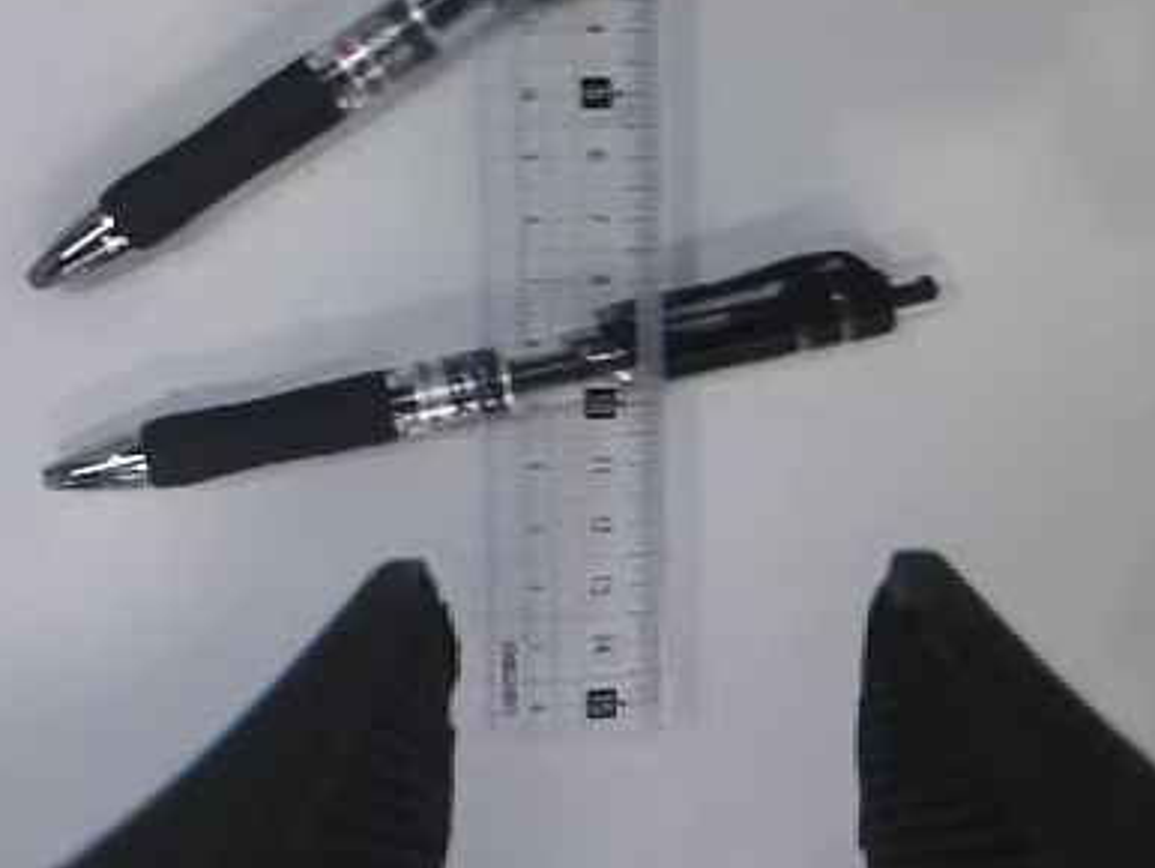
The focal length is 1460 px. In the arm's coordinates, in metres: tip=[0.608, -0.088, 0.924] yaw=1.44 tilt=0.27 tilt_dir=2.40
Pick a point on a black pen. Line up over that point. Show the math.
Black pen: pixel (821, 300)
Where the gripper would land: (514, 287)
Gap right in the picture ~ 0.051 m
Gap up in the picture ~ -0.001 m
Picture right, in the arm's axes = (cos(yaw), sin(yaw)) = (cos(1.44), sin(1.44)) = (0.130, 0.991)
Picture up, in the arm's axes = (-sin(yaw), cos(yaw)) = (-0.991, 0.130)
Move = gap right * picture right + gap up * picture up = 0.051 * (0.130, 0.991) + (-0.001) * (-0.991, 0.130) = (0.008, 0.050) m
Goal = tip + move = (0.608, -0.088) + (0.008, 0.050) = (0.616, -0.038) m
Distance to move = sqrt(0.008**2 + 0.050**2) = 0.051 m
Lined up to begin with (within 0.02 m)? 0.051 >= 0.02, so no
